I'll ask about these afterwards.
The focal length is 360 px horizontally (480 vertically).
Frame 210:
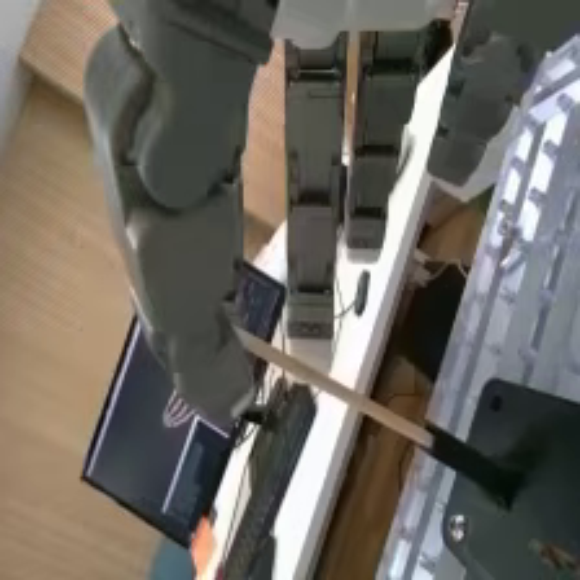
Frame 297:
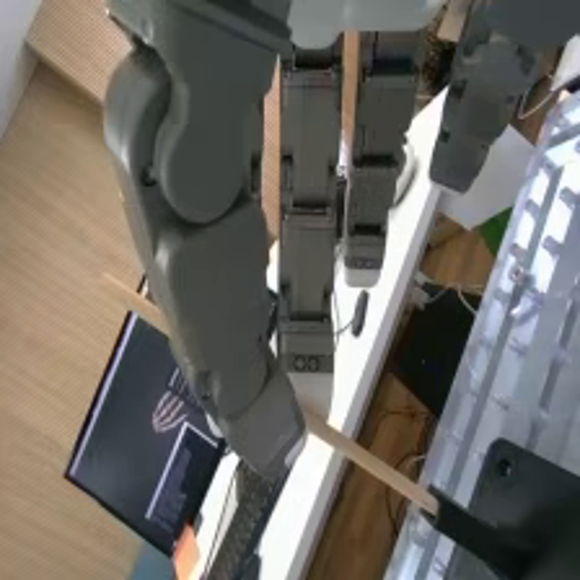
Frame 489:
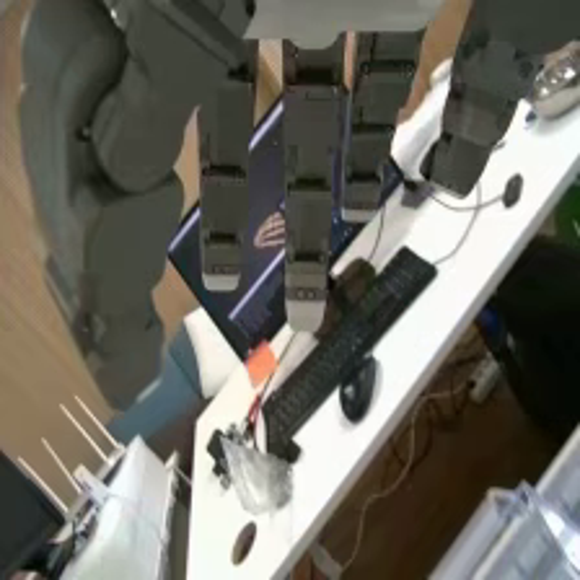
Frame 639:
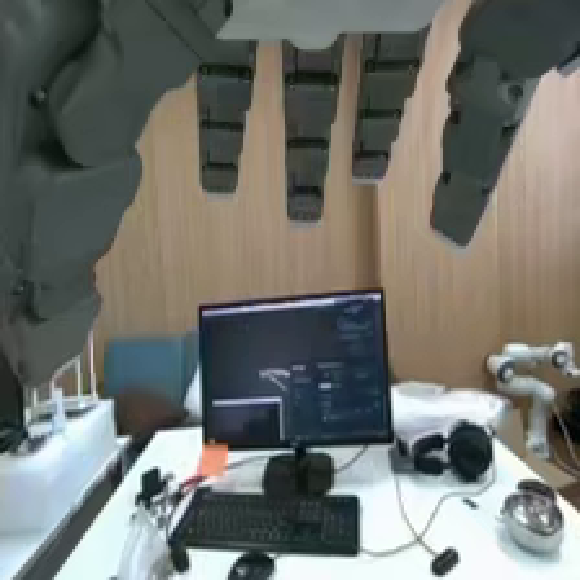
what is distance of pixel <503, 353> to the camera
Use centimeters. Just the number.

240

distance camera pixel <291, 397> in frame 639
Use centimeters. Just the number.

101

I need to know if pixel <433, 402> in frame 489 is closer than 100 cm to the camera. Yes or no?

No

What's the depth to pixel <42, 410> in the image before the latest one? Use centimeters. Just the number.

238

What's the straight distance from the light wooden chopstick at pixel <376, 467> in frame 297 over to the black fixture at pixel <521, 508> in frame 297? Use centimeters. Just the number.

6

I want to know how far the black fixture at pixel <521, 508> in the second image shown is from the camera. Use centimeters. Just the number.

15

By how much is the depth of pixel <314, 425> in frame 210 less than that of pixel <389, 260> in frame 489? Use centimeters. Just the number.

31

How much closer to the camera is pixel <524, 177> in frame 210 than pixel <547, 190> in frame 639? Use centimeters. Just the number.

235

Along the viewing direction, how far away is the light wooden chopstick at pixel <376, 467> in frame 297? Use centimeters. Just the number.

16

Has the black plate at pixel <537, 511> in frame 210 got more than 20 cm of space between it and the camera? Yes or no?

No

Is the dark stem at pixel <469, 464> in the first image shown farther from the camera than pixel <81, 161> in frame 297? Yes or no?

No

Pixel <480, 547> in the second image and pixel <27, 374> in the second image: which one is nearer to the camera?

pixel <480, 547> in the second image

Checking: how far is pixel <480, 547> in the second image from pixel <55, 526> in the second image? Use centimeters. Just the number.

292

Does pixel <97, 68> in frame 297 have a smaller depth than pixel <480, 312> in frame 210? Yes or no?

No

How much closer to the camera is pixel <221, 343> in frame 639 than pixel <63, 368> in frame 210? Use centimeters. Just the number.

133

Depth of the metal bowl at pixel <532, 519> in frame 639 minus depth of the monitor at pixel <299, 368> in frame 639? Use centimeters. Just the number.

-26

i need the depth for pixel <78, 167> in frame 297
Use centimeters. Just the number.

241

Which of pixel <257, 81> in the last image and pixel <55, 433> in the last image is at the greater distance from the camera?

pixel <257, 81> in the last image

